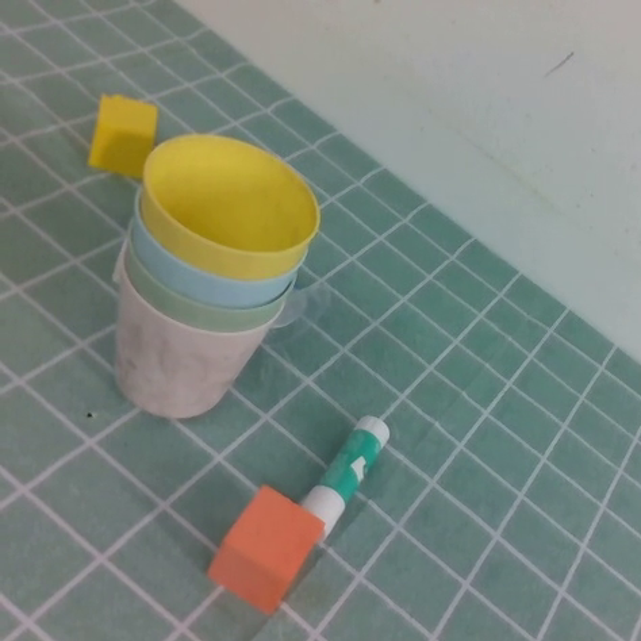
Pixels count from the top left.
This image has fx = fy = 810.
the yellow cube located at (125, 134) longest dimension	2 inches.
